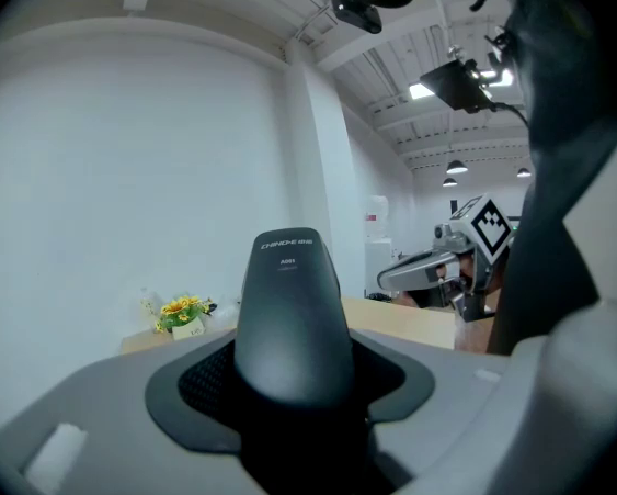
**Question:** Camera-wise, the spot at [301, 125] or the spot at [284, 302], which is closer?
**Answer:** The spot at [284, 302]

**Question:** Estimate how far from the lens the spot at [160, 281] is.
**Answer:** 0.57 m

**Question:** How much distance separates the camera from the spot at [170, 262]?
**Answer:** 0.61 m

**Question:** Using depth, how far is the spot at [312, 205] from the spot at [284, 302]?
**Answer:** 1.25 m

**Question:** Please tell me the depth of the spot at [328, 202] as seen from the camera.
**Answer:** 1.22 m

**Question:** From where this photo was taken, how far away is the spot at [312, 205]?
**Answer:** 1.29 m

**Question:** If I'm looking through this camera, how far away is the spot at [308, 149]?
**Answer:** 1.23 m

